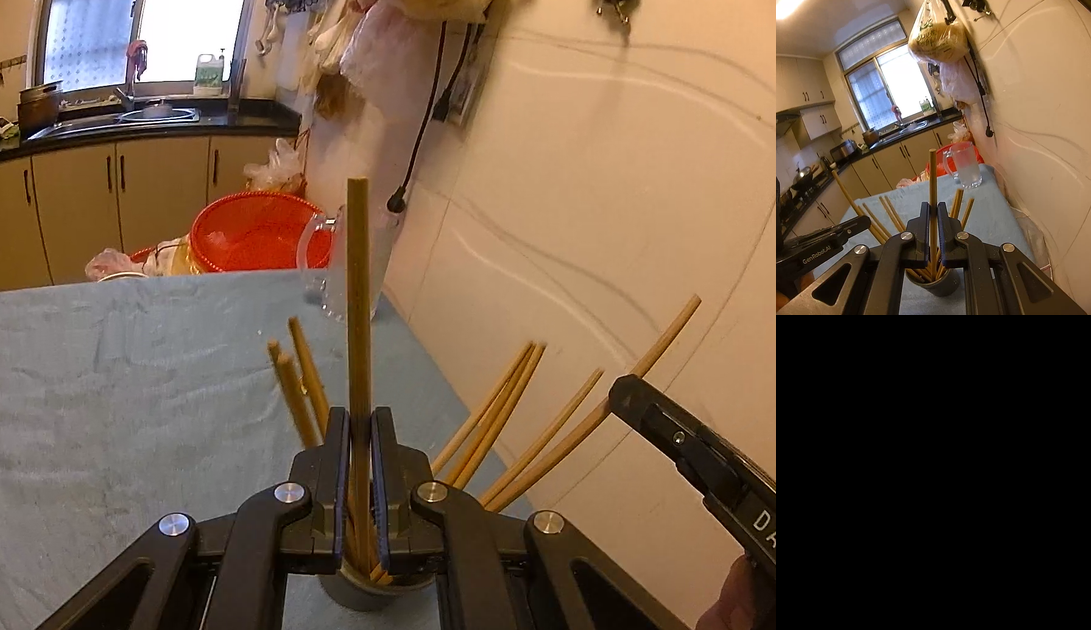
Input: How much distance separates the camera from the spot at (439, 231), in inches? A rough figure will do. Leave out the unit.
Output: 25
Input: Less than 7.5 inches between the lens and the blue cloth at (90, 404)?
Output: no
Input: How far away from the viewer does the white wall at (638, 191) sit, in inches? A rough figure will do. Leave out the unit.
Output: 13
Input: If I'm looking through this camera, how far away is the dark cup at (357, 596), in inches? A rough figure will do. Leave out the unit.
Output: 8
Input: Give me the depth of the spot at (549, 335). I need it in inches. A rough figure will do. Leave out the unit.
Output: 18
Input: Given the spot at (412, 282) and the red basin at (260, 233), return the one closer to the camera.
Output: spot at (412, 282)
